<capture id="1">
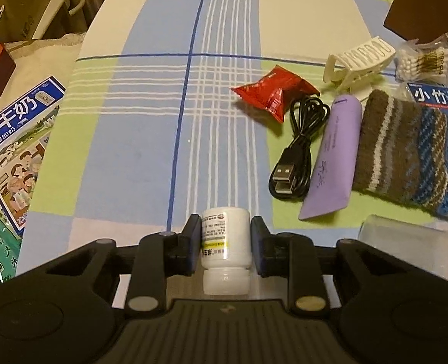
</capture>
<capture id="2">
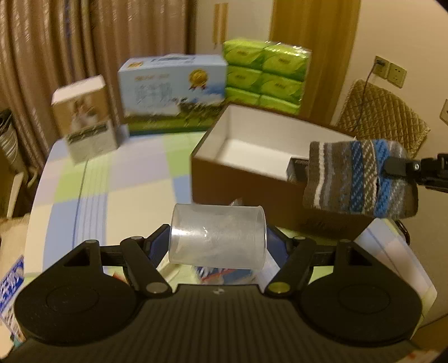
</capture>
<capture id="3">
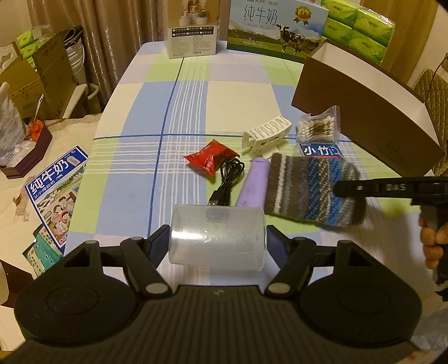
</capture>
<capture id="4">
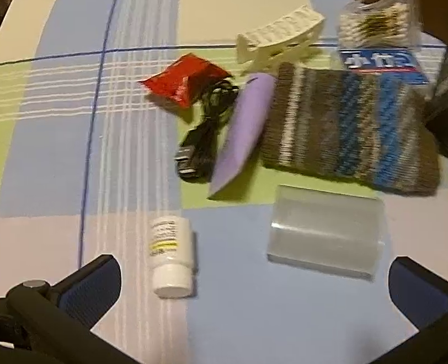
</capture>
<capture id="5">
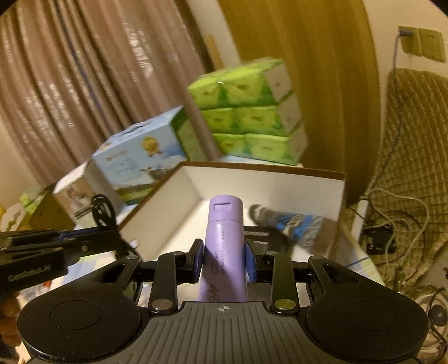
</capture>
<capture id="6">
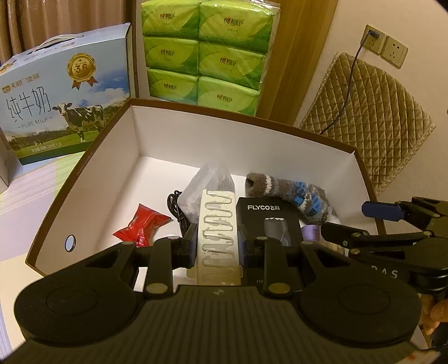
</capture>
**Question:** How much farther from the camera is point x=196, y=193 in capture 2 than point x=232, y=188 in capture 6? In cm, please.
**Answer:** 7.4 cm

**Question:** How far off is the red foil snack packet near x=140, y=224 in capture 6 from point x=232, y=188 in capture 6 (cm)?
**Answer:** 14.1 cm

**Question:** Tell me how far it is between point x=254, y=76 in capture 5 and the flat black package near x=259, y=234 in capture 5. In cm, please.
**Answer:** 30.5 cm

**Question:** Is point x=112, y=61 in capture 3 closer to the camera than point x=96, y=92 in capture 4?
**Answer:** no

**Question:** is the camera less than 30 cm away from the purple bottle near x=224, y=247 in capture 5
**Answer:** yes

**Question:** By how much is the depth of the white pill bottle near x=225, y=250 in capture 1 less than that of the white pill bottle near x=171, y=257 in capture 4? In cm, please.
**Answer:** 11.9 cm

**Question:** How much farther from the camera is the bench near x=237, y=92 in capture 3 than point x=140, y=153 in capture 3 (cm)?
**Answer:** 10.4 cm

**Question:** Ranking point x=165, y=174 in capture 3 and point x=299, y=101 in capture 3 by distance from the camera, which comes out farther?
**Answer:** point x=299, y=101 in capture 3

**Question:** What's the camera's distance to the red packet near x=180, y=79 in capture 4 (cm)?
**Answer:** 32.4 cm

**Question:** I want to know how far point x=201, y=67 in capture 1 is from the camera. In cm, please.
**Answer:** 26.3 cm

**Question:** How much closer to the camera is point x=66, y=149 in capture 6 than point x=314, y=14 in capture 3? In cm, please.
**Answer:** 8.0 cm

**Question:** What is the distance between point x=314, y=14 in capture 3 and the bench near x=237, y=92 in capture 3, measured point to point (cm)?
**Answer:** 35.2 cm

